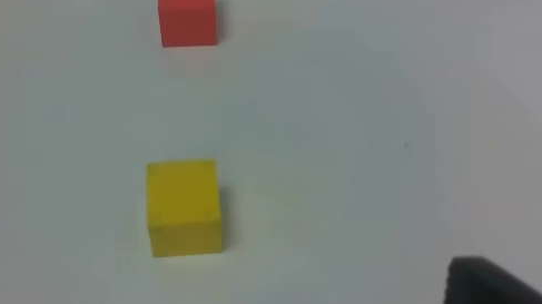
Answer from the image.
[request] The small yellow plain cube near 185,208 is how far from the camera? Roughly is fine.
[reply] 0.37 m
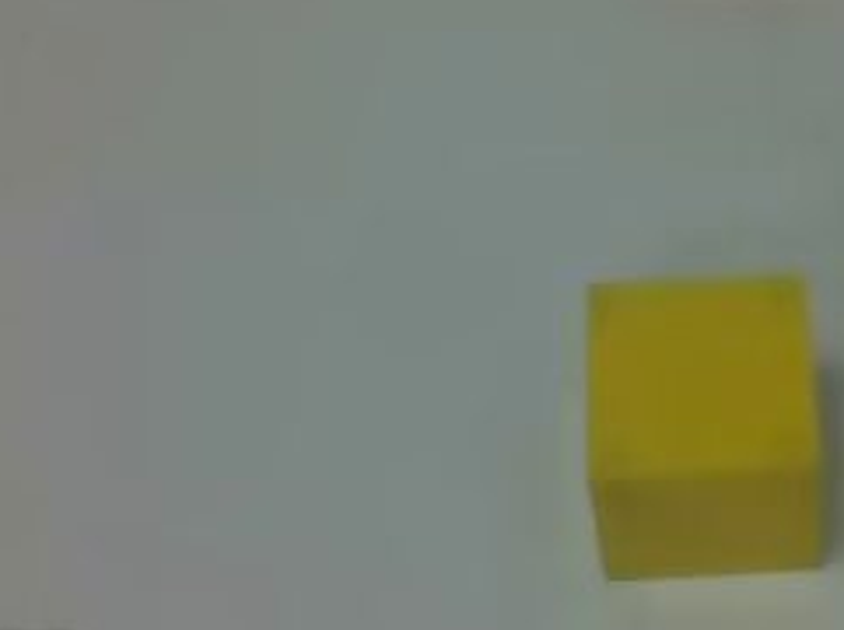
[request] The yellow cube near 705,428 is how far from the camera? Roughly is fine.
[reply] 0.37 m
